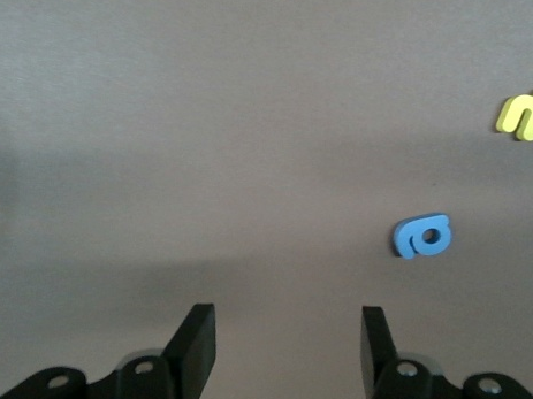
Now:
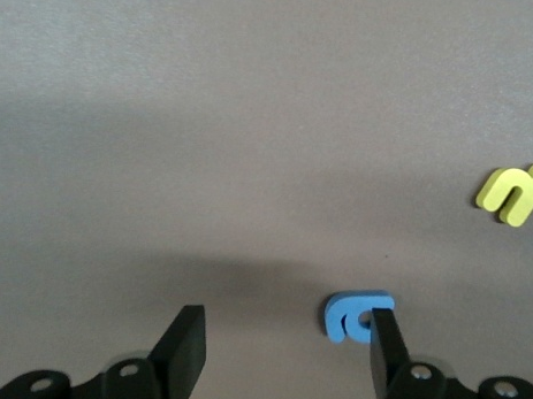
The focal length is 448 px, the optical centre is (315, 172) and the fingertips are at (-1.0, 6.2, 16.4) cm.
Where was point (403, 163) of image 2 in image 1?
[434, 108]
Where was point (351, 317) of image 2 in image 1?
[417, 237]
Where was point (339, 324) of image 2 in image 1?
[408, 245]
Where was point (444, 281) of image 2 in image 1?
[484, 194]
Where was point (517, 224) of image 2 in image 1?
[532, 139]
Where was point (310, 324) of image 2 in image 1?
[383, 251]
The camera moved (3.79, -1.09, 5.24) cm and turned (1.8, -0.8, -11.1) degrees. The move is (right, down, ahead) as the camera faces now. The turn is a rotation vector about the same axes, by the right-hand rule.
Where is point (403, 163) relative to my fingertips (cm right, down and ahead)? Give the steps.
Same point in image 1: (434, 108)
Lens distortion: small
Corrected for the turn = (434, 108) rotated by (-1.8, 0.8, 11.1) degrees = (449, 147)
Parallax in x = 449 - 403 = 46 px
Pixels from centre = 449 - 315 = 134 px
Depth = (focal length * move right - pixels from centre * move ahead) / parallax = (448 * 3.79 - 134 * 5.24) / 46 = (1697.92 - 702.16) / 46 = 995.76 / 46 = 21.6 cm
Right of the camera = (x - centre x) * depth / focal length = (403 - 315) * 21.6 / 448 = 4.2 cm
Down from the camera = (y - centre y) * depth / focal length = (163 - 172) * 21.6 / 448 = -0.4 cm
Offset = (right, down, depth) - fingertips = (4.2, -0.4, 21.6) - (-1.0, 6.2, 16.4) = (5.2, -6.6, 5.2) cm
Is that point where the fingertips would close? no
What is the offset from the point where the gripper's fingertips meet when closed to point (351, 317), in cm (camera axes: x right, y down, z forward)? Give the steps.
Same point in image 1: (417, 237)
Lens distortion: small
Corrected for the turn = (417, 237) rotated by (-1.8, 0.8, 11.1) degrees = (408, 271)
Parallax in x = 408 - 351 = 57 px
Pixels from centre = 408 - 315 = 93 px
Depth = (focal length * move right - pixels from centre * move ahead) / parallax = (448 * 3.79 - 93 * 5.24) / 57 = (1697.92 - 487.32) / 57 = 1210.6 / 57 = 21.2 cm
Right of the camera = (x - centre x) * depth / focal length = (351 - 315) * 21.2 / 448 = 1.7 cm
Down from the camera = (y - centre y) * depth / focal length = (317 - 172) * 21.2 / 448 = 6.9 cm
Offset = (right, down, depth) - fingertips = (1.7, 6.9, 21.2) - (-1.0, 6.2, 16.4) = (2.7, 0.7, 4.8) cm
Is that point where the fingertips would close? no
